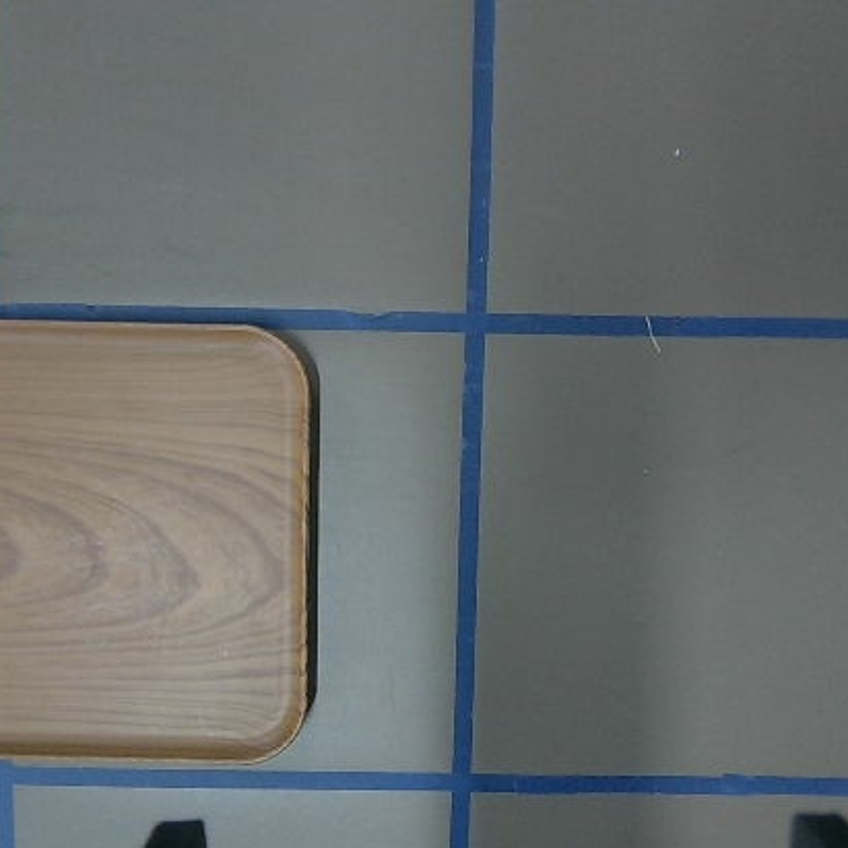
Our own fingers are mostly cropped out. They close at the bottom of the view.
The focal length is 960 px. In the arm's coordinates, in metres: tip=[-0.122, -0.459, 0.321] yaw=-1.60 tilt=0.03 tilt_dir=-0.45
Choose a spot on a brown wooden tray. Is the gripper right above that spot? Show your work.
Brown wooden tray: at (29, 531)
Spot straight below the gripper: (438, 557)
Offset right in the picture ≈ -0.209 m
Offset up in the picture ≈ 0.019 m
Picture right, in the arm's axes = (cos(yaw), sin(yaw)) = (cos(-1.60), sin(-1.60)) = (-0.029, -1.000)
Picture up, in the arm's axes = (-sin(yaw), cos(yaw)) = (1.000, -0.029)
Move = offset right * picture right + offset up * picture up = -0.209 * (-0.029, -1.000) + 0.019 * (1.000, -0.029) = (0.025, 0.208) m
Goal = tip + move = (-0.122, -0.459) + (0.025, 0.208) = (-0.097, -0.251) m
Length of the move = sqrt(0.025^2 + 0.208^2) = 0.209 m
Lined up (within 0.02 m)? 0.209 >= 0.02, so no
